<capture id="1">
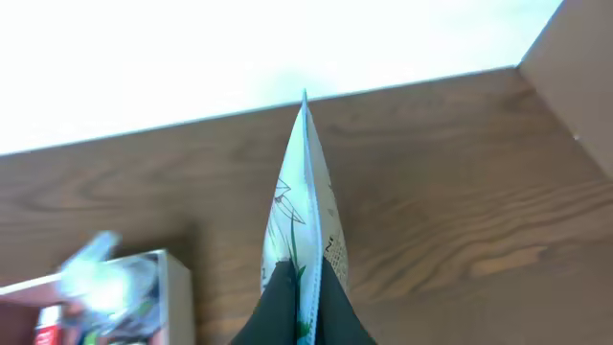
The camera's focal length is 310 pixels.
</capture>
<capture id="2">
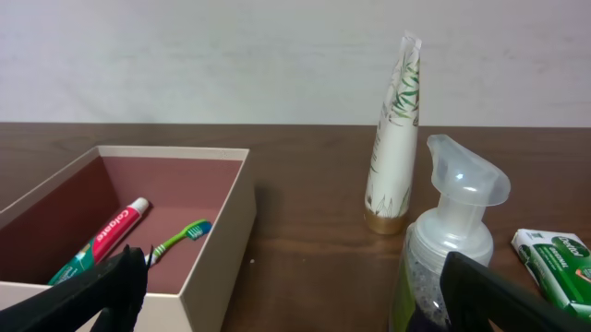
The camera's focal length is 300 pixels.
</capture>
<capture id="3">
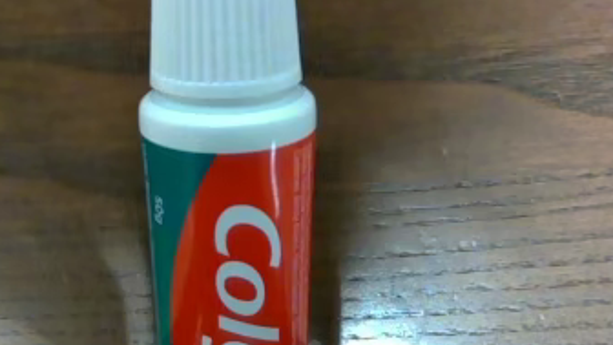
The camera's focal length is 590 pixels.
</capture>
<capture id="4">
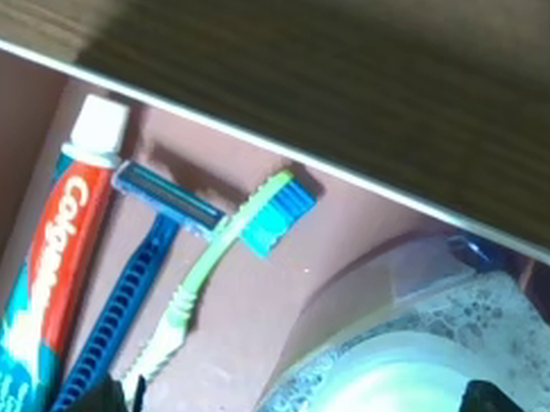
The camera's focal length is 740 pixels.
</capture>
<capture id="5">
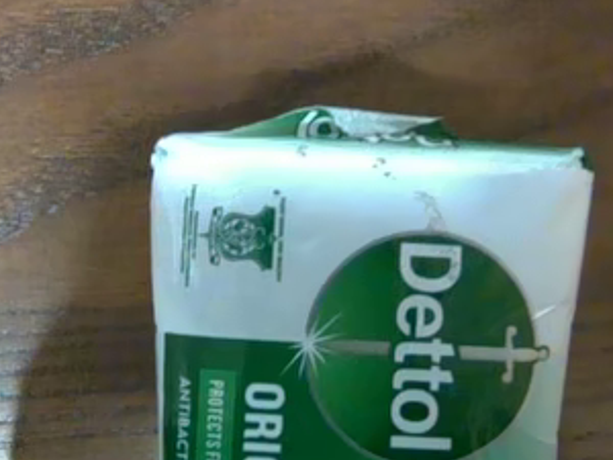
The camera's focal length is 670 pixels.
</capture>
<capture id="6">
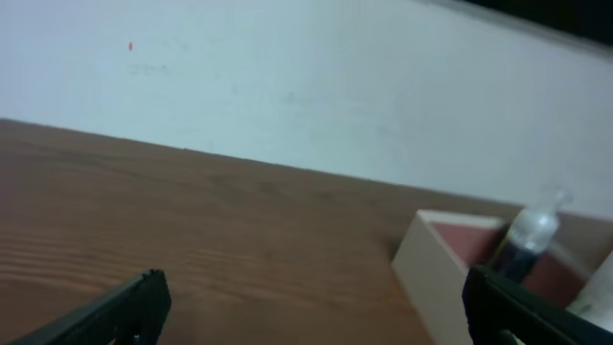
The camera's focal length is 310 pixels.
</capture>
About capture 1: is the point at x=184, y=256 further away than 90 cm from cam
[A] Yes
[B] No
[B] No
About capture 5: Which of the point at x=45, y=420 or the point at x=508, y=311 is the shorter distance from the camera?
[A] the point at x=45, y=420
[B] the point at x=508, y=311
[B] the point at x=508, y=311
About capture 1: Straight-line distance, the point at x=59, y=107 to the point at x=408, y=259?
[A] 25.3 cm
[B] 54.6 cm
[B] 54.6 cm
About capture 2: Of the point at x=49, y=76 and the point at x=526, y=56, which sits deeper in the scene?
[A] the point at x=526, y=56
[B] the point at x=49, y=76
[B] the point at x=49, y=76
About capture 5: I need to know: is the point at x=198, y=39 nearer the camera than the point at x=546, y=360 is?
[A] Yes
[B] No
[B] No
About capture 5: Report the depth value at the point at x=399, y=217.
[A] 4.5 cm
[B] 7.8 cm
[B] 7.8 cm
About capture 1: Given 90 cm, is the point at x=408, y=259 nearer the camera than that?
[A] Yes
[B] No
[A] Yes
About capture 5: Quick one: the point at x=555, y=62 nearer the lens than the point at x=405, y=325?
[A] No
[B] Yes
[A] No
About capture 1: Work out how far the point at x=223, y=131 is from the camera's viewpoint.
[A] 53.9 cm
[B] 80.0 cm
[A] 53.9 cm
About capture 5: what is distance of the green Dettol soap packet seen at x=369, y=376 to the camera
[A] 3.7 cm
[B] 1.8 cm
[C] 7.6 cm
[C] 7.6 cm
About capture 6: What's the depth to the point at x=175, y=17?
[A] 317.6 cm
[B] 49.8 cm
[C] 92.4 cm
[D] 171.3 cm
[B] 49.8 cm
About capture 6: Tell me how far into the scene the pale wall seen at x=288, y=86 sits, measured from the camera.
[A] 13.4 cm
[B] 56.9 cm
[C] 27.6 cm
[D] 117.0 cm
[B] 56.9 cm
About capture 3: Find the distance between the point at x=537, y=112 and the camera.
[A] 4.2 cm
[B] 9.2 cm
[B] 9.2 cm
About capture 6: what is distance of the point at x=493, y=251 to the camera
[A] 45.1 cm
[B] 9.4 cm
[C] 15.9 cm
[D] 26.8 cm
[A] 45.1 cm
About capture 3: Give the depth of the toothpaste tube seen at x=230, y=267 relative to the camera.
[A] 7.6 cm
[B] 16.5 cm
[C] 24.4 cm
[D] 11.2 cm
[A] 7.6 cm
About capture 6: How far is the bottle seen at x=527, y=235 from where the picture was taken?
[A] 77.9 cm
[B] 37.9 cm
[B] 37.9 cm
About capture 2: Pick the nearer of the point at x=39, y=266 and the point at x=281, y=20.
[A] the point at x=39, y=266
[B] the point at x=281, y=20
[A] the point at x=39, y=266
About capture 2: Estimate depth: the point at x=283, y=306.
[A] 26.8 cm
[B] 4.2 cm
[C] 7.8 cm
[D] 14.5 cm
[A] 26.8 cm
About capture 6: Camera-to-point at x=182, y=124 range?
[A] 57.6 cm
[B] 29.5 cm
[A] 57.6 cm
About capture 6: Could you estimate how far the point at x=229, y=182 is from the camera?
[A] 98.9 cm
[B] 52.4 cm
[B] 52.4 cm
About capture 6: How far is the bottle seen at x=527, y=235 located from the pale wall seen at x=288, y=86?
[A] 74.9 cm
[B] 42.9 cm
[B] 42.9 cm
